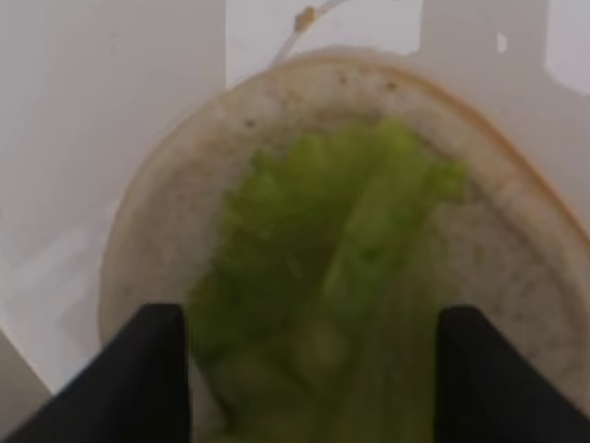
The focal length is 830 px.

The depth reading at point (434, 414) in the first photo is 12.0 cm.
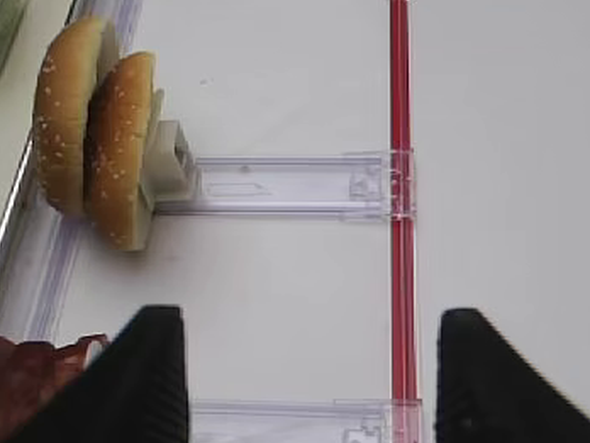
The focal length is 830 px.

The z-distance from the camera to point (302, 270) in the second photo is 39.1 cm.
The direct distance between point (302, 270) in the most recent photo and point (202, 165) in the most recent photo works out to 8.2 cm.
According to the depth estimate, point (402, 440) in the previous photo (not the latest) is 12.9 cm from the camera.
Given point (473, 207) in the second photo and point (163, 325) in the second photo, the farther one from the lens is point (473, 207) in the second photo.
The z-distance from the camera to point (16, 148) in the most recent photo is 44.3 cm.
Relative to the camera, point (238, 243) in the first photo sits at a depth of 13.5 cm.
